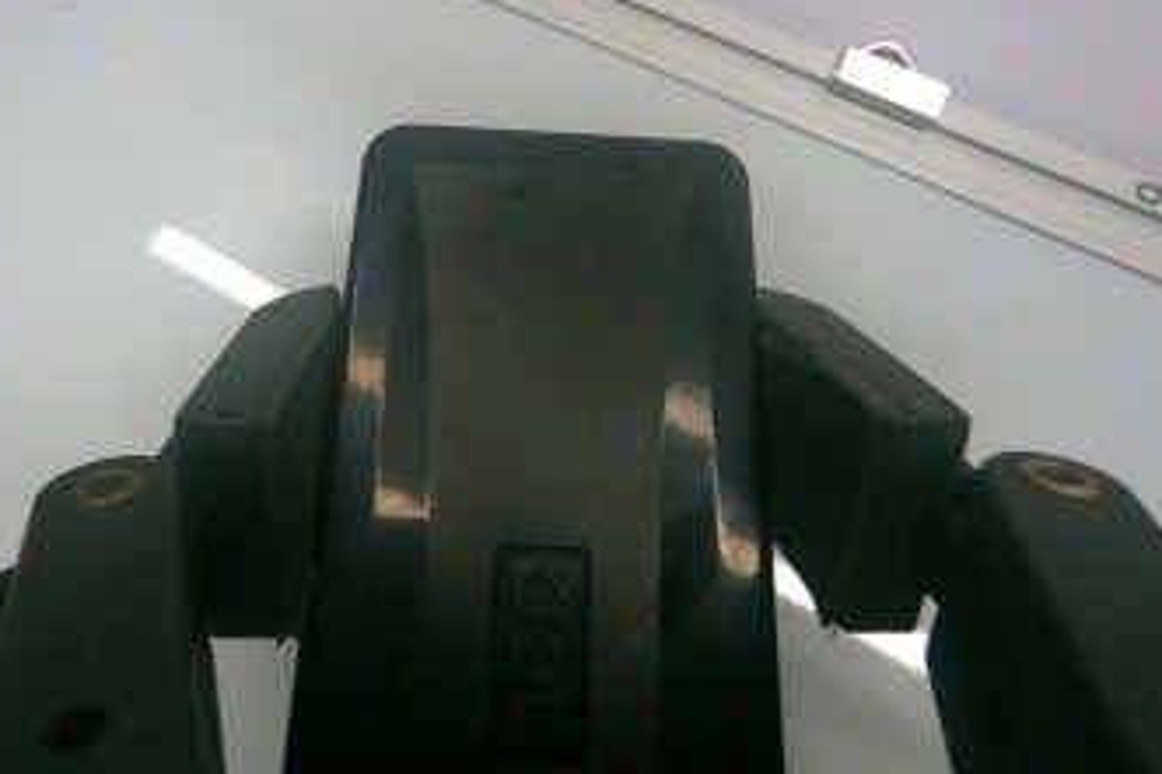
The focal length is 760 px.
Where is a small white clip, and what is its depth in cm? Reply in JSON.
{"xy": [876, 78], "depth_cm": 12.8}
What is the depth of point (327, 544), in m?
0.08
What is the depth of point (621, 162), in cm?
9.5
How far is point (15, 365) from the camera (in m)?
0.12
